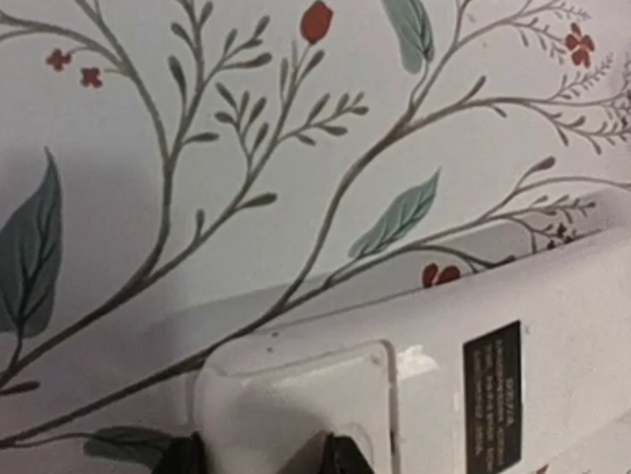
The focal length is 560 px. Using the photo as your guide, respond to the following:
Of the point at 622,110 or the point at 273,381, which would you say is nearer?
the point at 273,381

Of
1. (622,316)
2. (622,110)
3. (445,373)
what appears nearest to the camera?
(445,373)

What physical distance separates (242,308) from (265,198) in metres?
0.021

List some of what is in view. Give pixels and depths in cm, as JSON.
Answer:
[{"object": "small black label", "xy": [494, 402], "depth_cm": 11.5}]

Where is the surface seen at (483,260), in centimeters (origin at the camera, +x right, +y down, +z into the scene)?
(4.1, 0.6, 13.4)

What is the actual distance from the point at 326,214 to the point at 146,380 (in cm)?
4.7

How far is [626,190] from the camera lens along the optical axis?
0.538ft

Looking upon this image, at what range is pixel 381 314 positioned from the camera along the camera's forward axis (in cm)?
10.5

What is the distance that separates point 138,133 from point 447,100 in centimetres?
7.0

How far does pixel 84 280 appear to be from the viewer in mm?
91

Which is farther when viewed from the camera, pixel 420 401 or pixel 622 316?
pixel 622 316

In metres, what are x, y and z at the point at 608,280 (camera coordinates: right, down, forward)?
(0.075, 0.012, 0.130)

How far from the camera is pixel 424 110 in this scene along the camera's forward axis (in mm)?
121

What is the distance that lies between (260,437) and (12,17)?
0.275 ft

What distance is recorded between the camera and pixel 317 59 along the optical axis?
108mm

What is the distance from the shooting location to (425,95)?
0.121 m

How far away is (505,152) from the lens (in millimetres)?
135

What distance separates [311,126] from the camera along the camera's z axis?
0.356 feet
